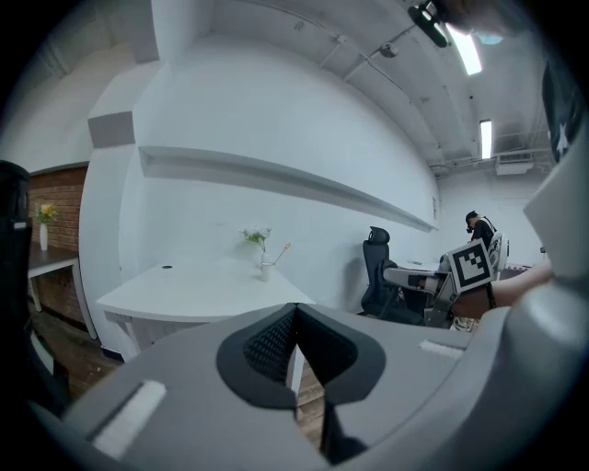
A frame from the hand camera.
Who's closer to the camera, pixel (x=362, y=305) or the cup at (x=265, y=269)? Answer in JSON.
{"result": "cup at (x=265, y=269)"}
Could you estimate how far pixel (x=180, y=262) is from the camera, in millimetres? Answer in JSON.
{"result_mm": 747}
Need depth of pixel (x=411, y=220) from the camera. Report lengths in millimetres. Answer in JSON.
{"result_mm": 2079}
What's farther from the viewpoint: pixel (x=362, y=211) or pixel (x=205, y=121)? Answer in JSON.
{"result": "pixel (x=362, y=211)"}
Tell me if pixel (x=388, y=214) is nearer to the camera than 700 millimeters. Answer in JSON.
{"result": false}
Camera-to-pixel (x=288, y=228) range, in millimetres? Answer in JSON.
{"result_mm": 1065}
